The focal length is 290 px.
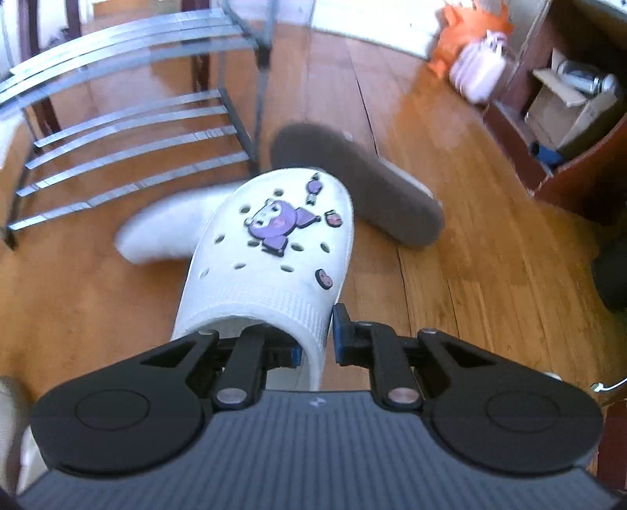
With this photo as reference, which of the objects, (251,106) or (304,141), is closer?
(304,141)

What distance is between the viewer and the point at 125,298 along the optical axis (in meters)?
0.288

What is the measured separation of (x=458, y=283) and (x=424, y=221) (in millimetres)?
126

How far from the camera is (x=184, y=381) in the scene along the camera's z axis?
0.204ft

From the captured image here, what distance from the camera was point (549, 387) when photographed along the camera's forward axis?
0.051 meters

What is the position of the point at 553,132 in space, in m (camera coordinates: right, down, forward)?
(0.640, -0.314, 0.555)

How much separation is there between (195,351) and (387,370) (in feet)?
0.182

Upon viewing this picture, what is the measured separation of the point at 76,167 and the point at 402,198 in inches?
21.08

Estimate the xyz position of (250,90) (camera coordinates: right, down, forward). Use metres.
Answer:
(-0.158, -0.370, 0.610)

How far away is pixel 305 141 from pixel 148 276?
26.6 cm

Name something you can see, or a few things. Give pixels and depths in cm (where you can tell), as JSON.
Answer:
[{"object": "white clog", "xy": [270, 250]}, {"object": "overturned slipper", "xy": [352, 184]}, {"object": "metal shoe rack", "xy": [130, 129], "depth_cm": 44.9}, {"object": "white shoe", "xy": [168, 227], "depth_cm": 27.2}]

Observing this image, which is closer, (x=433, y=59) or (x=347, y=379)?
(x=347, y=379)

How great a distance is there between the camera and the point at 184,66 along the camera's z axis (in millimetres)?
646

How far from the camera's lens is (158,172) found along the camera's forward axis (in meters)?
0.405

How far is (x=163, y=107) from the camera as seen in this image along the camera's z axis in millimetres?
504

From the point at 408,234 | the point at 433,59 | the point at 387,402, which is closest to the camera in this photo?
the point at 387,402

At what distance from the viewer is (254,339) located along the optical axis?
0.296 feet

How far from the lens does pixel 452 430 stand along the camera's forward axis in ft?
0.151
